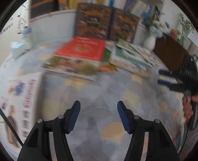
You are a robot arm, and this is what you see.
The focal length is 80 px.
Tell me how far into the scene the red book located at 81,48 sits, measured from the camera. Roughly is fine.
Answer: 11 inches.
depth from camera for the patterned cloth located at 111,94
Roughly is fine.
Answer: 7 inches.
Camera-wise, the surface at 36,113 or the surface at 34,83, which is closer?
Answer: The surface at 36,113.
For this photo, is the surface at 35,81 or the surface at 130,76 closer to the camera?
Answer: The surface at 35,81.
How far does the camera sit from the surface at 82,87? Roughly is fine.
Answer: 7 inches.
